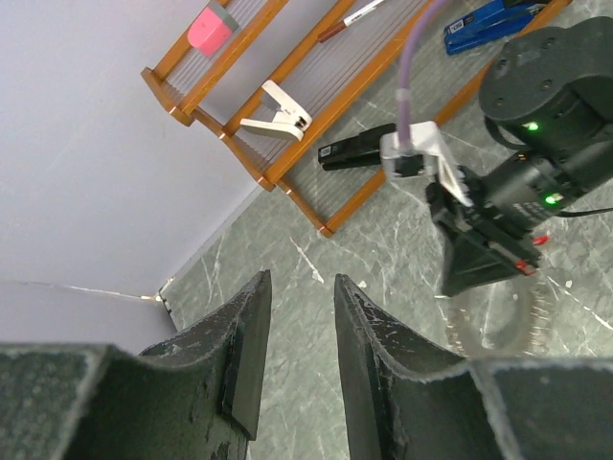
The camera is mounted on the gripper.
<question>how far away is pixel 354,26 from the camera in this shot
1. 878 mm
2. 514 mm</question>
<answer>2</answer>
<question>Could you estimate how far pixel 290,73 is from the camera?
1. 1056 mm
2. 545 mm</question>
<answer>2</answer>
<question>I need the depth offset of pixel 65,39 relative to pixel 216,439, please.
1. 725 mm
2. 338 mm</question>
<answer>2</answer>
